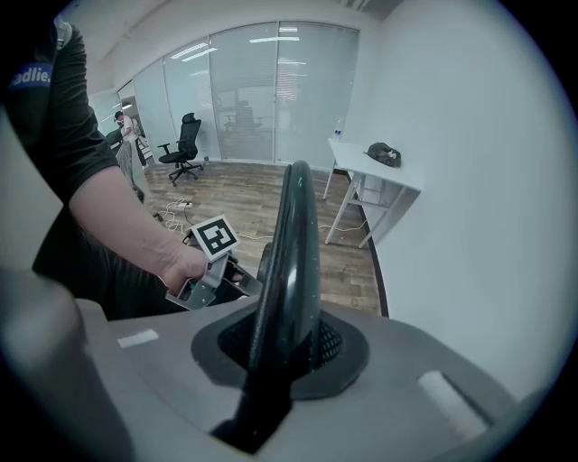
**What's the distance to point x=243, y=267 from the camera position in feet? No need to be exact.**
4 feet

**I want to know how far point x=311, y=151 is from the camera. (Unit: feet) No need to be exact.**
7 feet

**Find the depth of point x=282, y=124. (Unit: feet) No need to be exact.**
7 feet

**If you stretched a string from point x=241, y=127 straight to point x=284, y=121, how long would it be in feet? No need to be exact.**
3 feet

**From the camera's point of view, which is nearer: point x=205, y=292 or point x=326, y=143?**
point x=205, y=292

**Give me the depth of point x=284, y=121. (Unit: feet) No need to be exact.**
6 feet

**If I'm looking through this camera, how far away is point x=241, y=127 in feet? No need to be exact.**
7 feet

